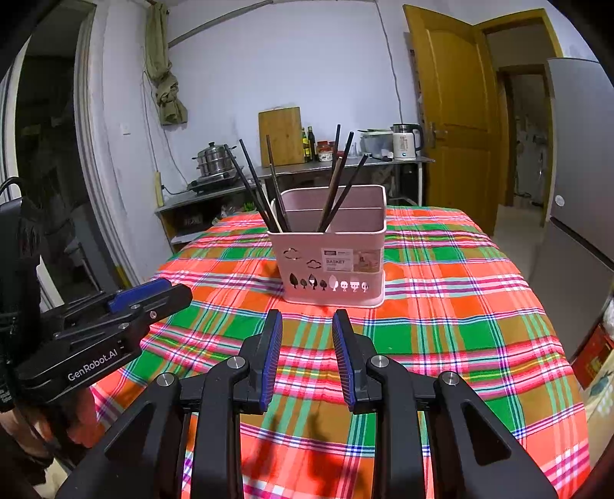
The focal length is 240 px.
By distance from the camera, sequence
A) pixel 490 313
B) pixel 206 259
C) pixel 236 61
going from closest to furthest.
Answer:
1. pixel 490 313
2. pixel 206 259
3. pixel 236 61

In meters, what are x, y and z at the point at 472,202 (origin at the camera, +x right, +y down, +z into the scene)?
(1.357, -0.447, 1.534)

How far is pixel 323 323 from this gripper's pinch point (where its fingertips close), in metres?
0.17

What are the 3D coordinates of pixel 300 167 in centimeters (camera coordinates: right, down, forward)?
(-3.1, -56.3, 141.5)

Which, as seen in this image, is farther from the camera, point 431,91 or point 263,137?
point 263,137

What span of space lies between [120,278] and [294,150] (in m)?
1.52

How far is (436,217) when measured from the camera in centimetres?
53.6

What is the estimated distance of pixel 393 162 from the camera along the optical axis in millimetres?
1275

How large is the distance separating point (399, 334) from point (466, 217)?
0.46 meters

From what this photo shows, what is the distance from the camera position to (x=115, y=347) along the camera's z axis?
0.08 m

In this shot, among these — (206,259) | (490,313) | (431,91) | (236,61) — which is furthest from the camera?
(236,61)

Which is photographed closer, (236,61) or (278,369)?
(278,369)

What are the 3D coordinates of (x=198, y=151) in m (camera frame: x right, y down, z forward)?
(-0.847, -0.840, 1.601)

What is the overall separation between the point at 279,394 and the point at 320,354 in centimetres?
6.6

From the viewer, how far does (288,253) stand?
302 millimetres

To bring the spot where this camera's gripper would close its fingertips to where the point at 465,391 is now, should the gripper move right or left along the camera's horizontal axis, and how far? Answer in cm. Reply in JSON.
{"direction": "right", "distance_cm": 5.0}

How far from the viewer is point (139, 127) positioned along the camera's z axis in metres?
1.08

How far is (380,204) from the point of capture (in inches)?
11.81

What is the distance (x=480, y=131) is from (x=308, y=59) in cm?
142.5

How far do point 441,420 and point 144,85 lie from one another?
196.5 cm

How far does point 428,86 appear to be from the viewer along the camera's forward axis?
1.12 meters

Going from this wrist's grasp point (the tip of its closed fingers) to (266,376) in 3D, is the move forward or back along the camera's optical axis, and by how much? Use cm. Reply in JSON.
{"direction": "back", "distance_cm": 5.7}

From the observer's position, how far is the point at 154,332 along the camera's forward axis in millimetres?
303

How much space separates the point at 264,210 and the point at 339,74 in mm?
1725

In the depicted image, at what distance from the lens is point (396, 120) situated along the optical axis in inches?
60.92

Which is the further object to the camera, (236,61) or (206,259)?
(236,61)

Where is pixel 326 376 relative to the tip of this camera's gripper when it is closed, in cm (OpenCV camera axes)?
(2.1, 8.7, 9.5)
